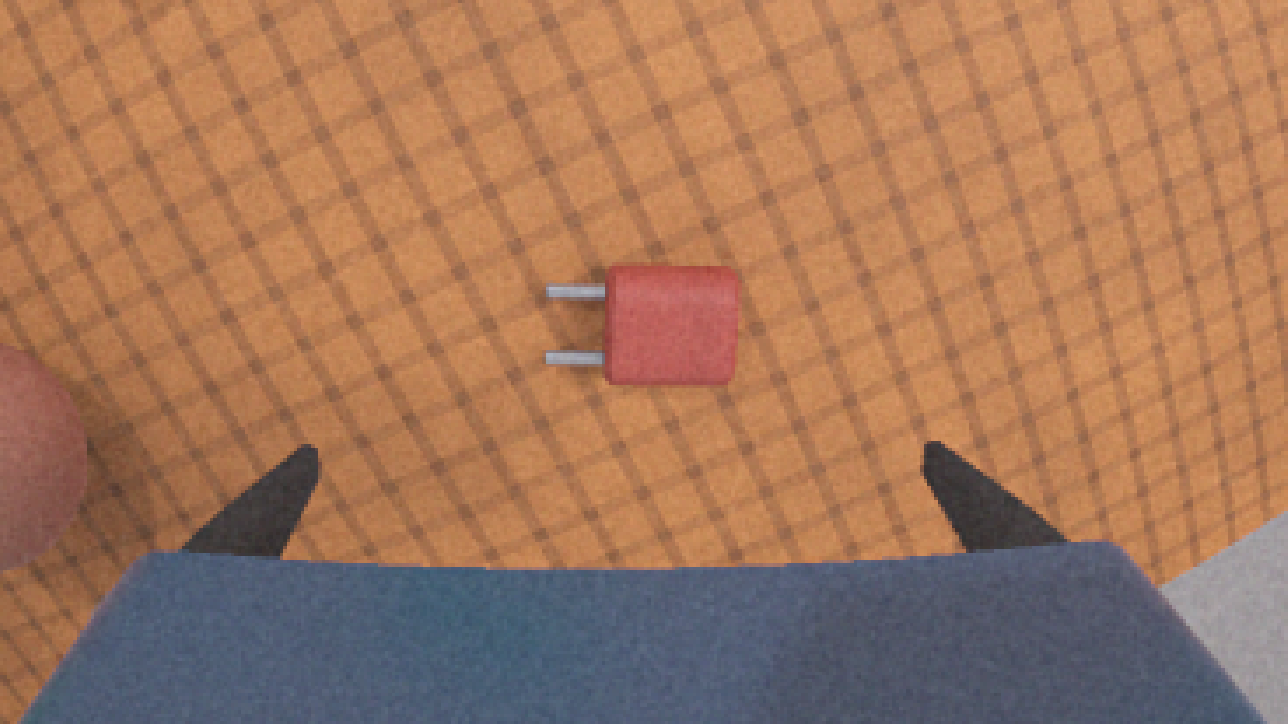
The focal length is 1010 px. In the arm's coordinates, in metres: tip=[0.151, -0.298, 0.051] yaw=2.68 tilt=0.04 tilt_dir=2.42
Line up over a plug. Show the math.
Plug: pixel (659, 323)
Spot straight below the gripper: (597, 269)
Error right in the image ~ 0.015 m
Error up in the image ~ -0.009 m
Image right, in the arm's axes = (cos(yaw), sin(yaw)) = (cos(2.68), sin(2.68)) = (-0.895, 0.445)
Image up, in the arm's axes = (-sin(yaw), cos(yaw)) = (-0.445, -0.895)
Move = error right * image right + error up * image up = 0.015 * (-0.895, 0.445) + (-0.009) * (-0.445, -0.895) = (-0.009, 0.015) m
Goal = tip + move = (0.151, -0.298) + (-0.009, 0.015) = (0.142, -0.283) m
Distance to move = sqrt((-0.009)**2 + 0.015**2) = 0.017 m
Already lined up (within 0.02 m)? 0.017 < 0.02, so yes
